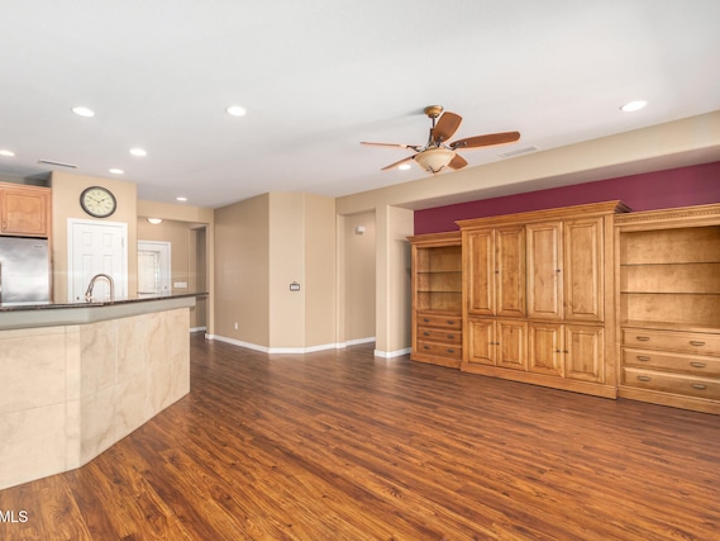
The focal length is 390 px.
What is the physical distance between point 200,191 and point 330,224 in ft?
7.59

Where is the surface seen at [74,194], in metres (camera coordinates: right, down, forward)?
(-4.06, -1.08, 5.36)

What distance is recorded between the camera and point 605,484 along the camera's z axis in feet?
8.14

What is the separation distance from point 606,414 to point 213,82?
14.8 ft

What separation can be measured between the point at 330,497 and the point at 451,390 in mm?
2569

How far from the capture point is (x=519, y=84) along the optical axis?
121 inches

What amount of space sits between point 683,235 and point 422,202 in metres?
3.16

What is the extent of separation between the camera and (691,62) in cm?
281

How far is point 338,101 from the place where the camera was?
129 inches

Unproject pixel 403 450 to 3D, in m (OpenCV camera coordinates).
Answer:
(0.32, 1.34, 2.93)

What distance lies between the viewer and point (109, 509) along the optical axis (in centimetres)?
210

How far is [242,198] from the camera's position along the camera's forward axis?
23.3 ft

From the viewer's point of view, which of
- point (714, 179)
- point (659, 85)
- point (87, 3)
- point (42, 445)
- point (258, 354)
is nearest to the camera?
point (87, 3)

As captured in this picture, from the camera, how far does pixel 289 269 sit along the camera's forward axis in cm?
673

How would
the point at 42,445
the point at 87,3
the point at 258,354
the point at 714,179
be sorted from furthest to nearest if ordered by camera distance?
the point at 258,354 → the point at 714,179 → the point at 42,445 → the point at 87,3

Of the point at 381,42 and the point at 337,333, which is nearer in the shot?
the point at 381,42

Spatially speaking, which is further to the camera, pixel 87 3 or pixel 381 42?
pixel 381 42

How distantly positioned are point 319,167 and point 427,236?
203cm

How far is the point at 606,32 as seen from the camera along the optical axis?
2445 millimetres

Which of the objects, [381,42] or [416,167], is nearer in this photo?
[381,42]

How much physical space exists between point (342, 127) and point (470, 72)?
1.36m

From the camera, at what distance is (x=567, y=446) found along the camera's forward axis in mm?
3045

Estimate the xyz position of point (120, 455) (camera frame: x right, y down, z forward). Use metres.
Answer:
(-1.73, 1.34, 2.75)
